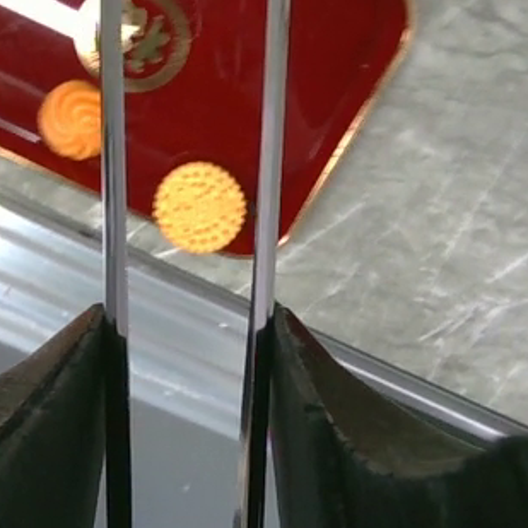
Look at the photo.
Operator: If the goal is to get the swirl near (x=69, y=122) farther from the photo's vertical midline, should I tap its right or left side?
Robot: right
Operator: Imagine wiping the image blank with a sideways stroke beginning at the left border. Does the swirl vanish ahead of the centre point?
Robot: yes
